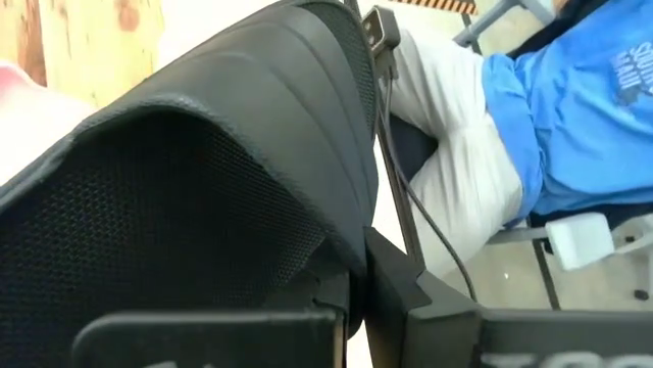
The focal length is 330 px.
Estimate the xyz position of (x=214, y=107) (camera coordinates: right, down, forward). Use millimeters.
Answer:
(-23, -16, 66)

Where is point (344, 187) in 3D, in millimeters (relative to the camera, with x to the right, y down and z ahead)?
(4, 0, 93)

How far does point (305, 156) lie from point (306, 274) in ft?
0.090

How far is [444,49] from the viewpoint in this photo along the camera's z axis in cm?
75.6

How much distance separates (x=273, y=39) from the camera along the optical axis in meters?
0.099

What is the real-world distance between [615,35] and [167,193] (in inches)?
35.74

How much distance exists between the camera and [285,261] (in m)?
0.139

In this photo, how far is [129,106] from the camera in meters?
0.064

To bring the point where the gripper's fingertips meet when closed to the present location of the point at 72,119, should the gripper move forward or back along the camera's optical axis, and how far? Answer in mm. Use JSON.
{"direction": "forward", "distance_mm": 166}

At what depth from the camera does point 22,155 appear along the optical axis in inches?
10.03

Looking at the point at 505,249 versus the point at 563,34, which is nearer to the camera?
the point at 563,34

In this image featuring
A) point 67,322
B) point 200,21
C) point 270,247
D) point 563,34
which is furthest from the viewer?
point 563,34

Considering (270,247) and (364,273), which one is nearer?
(364,273)

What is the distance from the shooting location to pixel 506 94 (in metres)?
0.763

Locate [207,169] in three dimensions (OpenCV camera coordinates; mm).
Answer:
(-41, -6, 113)

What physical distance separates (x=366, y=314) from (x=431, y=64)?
29.25 inches

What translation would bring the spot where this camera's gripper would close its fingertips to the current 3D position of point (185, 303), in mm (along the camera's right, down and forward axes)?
(-63, 24, 11)

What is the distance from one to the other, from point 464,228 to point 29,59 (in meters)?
0.707

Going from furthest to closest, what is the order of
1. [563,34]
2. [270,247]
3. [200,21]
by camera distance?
1. [563,34]
2. [200,21]
3. [270,247]

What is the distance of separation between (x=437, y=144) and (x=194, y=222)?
768 mm

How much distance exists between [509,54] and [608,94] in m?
0.260

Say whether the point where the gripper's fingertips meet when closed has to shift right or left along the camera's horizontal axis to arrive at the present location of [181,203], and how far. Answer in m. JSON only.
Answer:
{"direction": "left", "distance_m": 0.059}

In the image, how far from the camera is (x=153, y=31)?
32.2 centimetres

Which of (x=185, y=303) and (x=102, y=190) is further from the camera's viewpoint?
(x=185, y=303)

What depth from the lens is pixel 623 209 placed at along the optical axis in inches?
33.20

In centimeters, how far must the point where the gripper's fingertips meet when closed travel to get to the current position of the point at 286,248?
4.1

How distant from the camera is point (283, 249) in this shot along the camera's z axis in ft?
0.456
